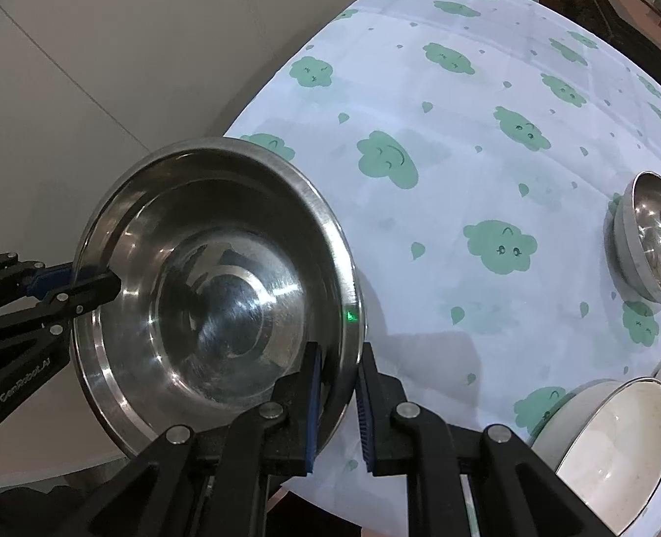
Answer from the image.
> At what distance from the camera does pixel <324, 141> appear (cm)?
Pixel <324, 141> sits about 26.7 cm away.
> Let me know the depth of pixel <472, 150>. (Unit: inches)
9.5 in, roughly.
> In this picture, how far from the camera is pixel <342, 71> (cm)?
Roughly 28.7 cm.
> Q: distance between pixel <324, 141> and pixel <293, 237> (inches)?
I'd say 6.1 in.
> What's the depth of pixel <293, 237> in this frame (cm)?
The depth is 15.3 cm.
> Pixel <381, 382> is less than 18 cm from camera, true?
Yep.
